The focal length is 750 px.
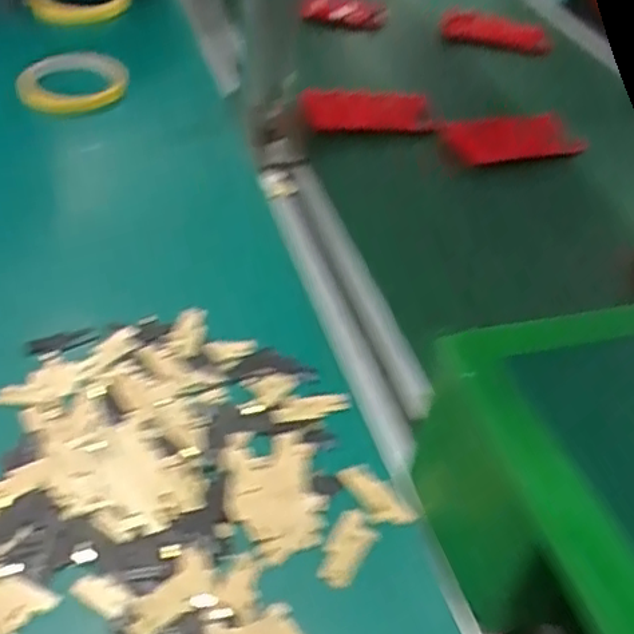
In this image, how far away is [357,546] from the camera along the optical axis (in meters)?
0.364

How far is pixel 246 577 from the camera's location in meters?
0.347

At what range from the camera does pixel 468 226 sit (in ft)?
1.938

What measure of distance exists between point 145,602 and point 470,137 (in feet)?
1.478

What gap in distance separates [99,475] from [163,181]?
508mm

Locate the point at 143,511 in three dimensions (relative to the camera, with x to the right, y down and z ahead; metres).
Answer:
(-0.083, 0.094, 0.360)

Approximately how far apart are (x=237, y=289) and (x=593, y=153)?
571 millimetres

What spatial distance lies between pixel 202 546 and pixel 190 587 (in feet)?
0.067

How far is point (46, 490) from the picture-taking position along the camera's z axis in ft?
1.197

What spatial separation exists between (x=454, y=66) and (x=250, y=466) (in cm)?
60.4

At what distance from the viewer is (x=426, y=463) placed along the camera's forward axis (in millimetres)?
374

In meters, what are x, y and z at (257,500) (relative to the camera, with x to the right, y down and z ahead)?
(-0.030, 0.092, 0.375)

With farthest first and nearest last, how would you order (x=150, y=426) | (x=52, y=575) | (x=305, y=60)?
(x=305, y=60) → (x=150, y=426) → (x=52, y=575)

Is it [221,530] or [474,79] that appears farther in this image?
[474,79]

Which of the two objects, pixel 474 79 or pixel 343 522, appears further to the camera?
pixel 474 79

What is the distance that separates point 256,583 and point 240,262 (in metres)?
0.713

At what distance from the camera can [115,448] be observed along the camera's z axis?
38.5cm

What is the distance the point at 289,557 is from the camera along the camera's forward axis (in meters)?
0.357

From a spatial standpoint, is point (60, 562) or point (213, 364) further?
point (213, 364)

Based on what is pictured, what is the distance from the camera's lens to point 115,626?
325mm

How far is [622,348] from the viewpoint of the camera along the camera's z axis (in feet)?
1.097

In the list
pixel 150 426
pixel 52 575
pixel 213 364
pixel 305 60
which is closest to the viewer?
pixel 52 575

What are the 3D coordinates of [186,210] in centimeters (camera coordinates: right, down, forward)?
(-15.8, -12.9, 90.3)
